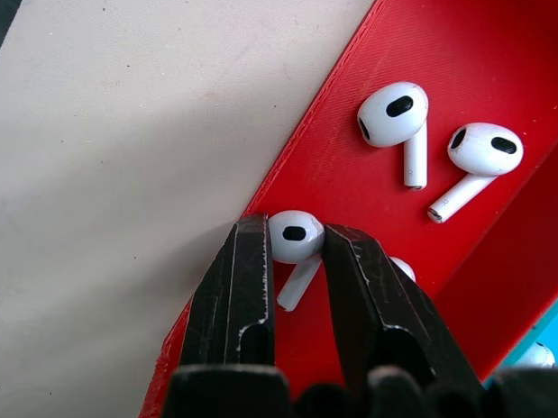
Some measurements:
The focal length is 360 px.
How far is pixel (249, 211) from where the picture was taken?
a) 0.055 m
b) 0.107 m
b
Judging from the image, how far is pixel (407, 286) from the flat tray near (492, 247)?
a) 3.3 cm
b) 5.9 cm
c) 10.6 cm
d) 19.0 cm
b
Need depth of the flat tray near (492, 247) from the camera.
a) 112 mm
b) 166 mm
a
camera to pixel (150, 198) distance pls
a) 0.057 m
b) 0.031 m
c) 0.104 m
c
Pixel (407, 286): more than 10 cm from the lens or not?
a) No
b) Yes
a
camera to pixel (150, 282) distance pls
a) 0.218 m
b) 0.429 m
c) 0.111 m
c
